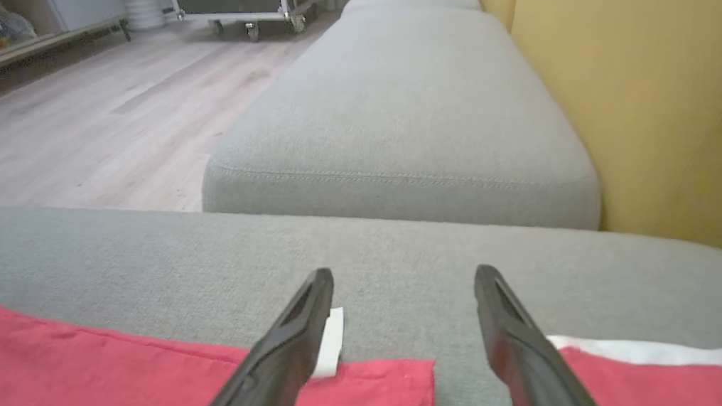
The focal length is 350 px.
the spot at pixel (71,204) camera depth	105.7cm
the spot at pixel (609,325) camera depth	20.6cm
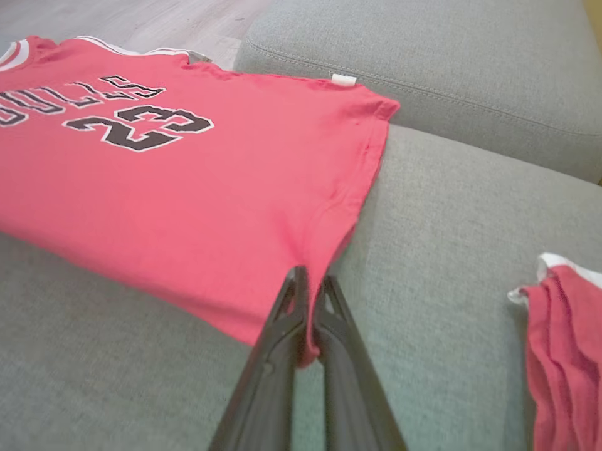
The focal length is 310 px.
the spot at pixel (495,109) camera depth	39.0cm
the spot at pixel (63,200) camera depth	17.6cm
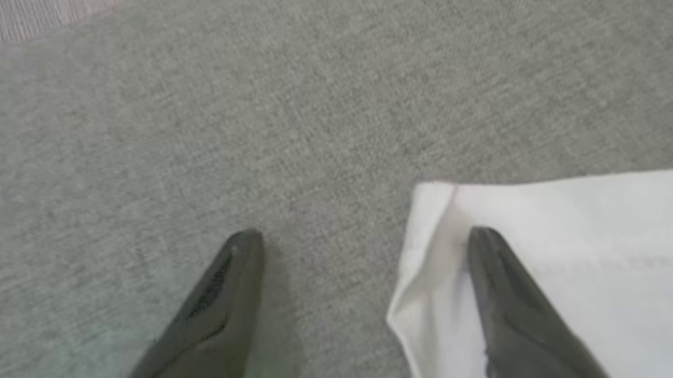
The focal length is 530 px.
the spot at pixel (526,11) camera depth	11.8cm
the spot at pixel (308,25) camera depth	12.1cm
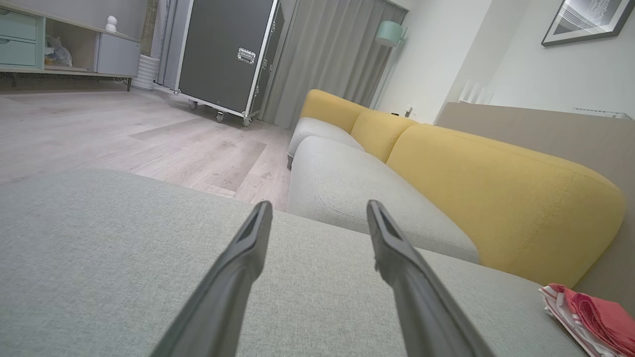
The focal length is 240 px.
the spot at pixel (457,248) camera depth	69.7cm
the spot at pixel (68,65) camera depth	174.5cm
